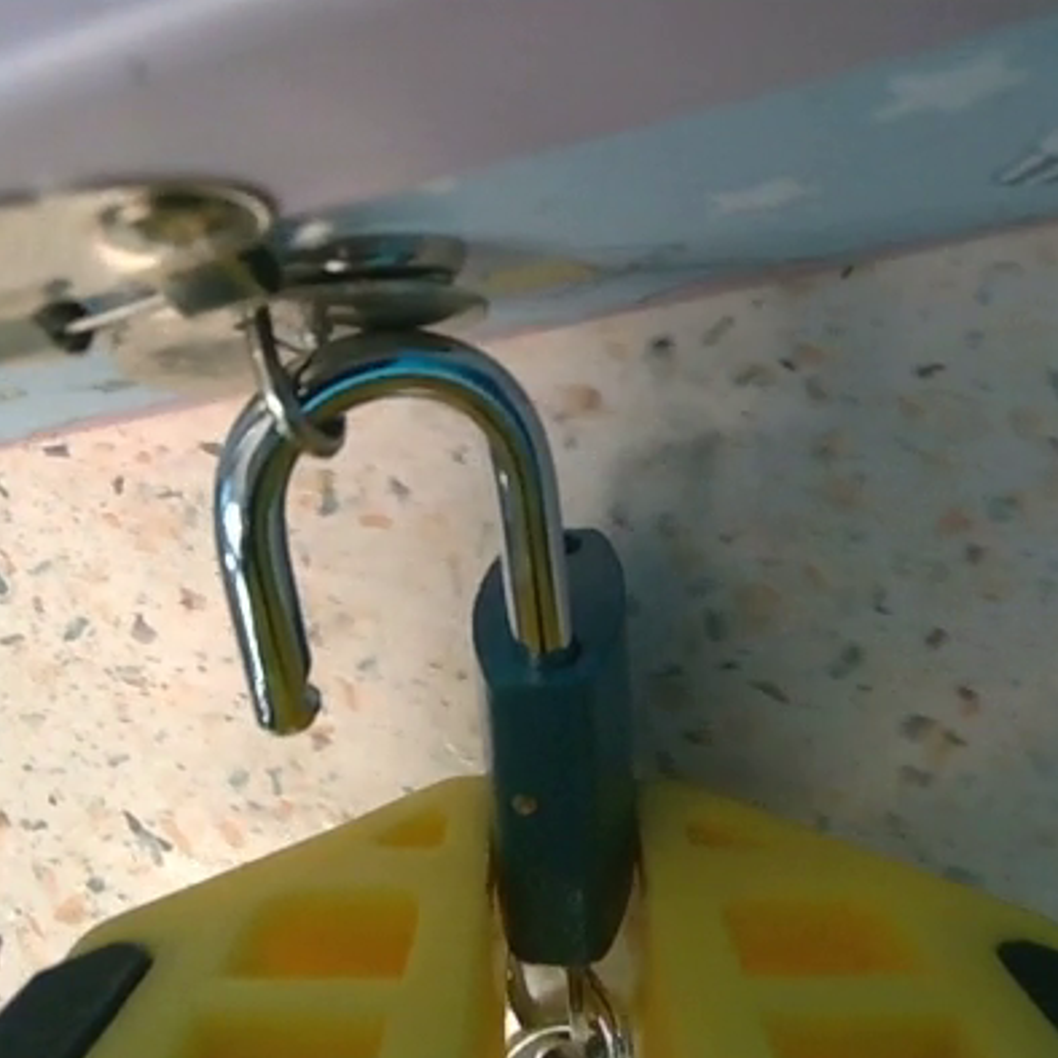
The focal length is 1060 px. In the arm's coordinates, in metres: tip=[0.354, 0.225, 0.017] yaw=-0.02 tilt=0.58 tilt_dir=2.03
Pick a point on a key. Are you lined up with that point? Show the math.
Key: pixel (554, 1037)
Spot straight below the gripper: (567, 833)
Offset right in the picture ≈ -0.002 m
Offset up in the picture ≈ -0.019 m
Picture right, in the arm's axes = (cos(yaw), sin(yaw)) = (cos(-0.02), sin(-0.02)) = (1.000, -0.020)
Picture up, in the arm's axes = (-sin(yaw), cos(yaw)) = (0.020, 1.000)
Move = offset right · picture right + offset up · picture up = -0.002 · (1.000, -0.020) + (-0.019) · (0.020, 1.000) = (-0.002, -0.019) m
New position = tip + move = (0.354, 0.225) + (-0.002, -0.019) = (0.352, 0.206) m
Length of the move = √((-0.002)² + (-0.019)²) = 0.019 m
Lined up (within 0.02 m)? 0.019 < 0.02, so yes
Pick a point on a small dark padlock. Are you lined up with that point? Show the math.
Small dark padlock: pixel (554, 715)
Spot straight below the gripper: (567, 833)
Offset right in the picture ≈ 0.004 m
Offset up in the picture ≈ 0.014 m
Picture right, in the arm's axes = (cos(yaw), sin(yaw)) = (cos(-0.02), sin(-0.02)) = (1.000, -0.020)
Picture up, in the arm's axes = (-sin(yaw), cos(yaw)) = (0.020, 1.000)
Move = offset right · picture right + offset up · picture up = 0.004 · (1.000, -0.020) + 0.014 · (0.020, 1.000) = (0.004, 0.014) m
New position = tip + move = (0.354, 0.225) + (0.004, 0.014) = (0.358, 0.239) m
Length of the move = √(0.004² + 0.014²) = 0.015 m
Lined up (within 0.02 m)? 0.015 < 0.02, so yes
